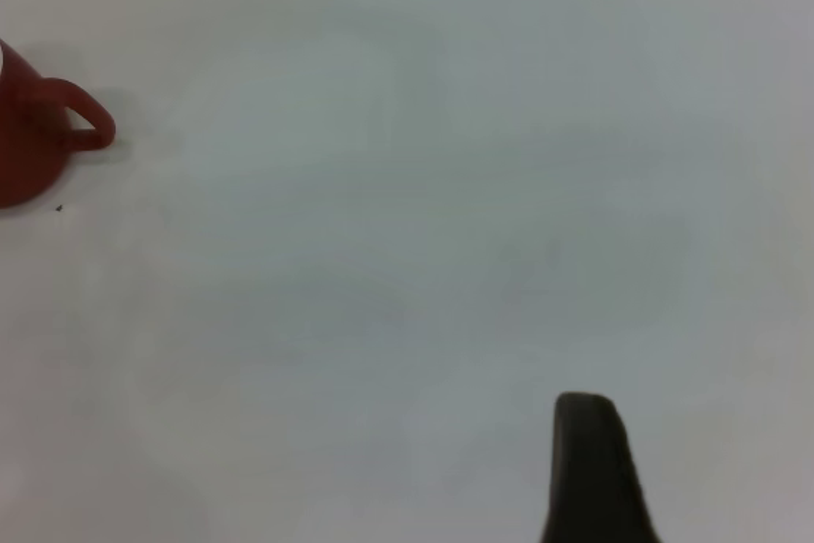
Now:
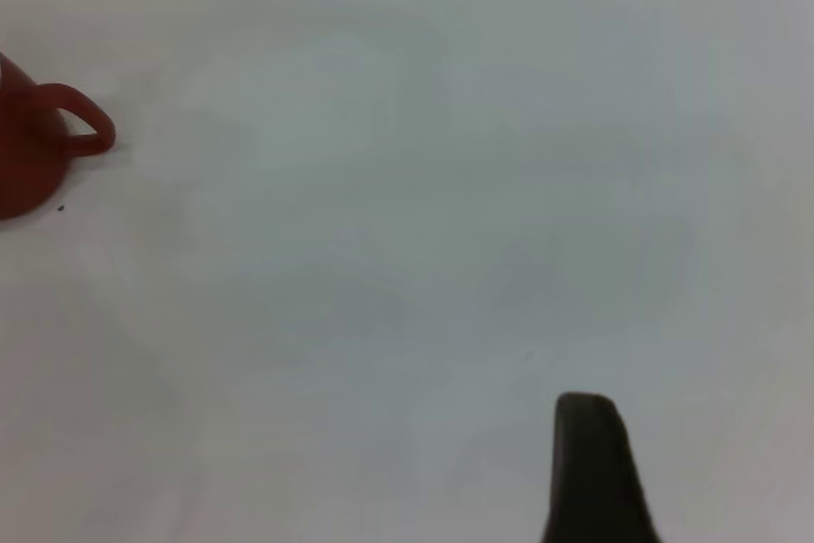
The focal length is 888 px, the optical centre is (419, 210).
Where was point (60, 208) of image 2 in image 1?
[58, 207]
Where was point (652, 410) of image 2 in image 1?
[651, 410]
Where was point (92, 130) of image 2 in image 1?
[92, 126]
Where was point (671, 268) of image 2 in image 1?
[671, 269]
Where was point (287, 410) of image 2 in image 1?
[285, 407]
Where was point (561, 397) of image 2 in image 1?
[560, 397]
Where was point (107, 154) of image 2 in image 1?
[106, 150]
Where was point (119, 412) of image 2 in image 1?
[115, 406]
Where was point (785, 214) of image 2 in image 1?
[785, 216]
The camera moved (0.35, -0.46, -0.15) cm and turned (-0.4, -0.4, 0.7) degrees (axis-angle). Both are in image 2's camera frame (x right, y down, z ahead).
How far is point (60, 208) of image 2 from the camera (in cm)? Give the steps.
Match in image 1: (58, 207)
Lens distortion: small
With the camera's turn undone = (58, 207) rotated by (0.4, 0.4, -0.7) degrees = (65, 205)
Shift in x = 65 - 60 = 5 px, too small to triangulate
Depth by eye ≈ 55.6 cm
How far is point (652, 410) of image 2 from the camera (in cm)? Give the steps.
Match in image 1: (651, 410)
Lens distortion: small
With the camera's turn undone = (651, 410) rotated by (0.4, 0.4, -0.7) degrees = (660, 401)
Shift in y = 401 - 410 = -9 px, too small to triangulate
Depth by eye ≈ 46.5 cm
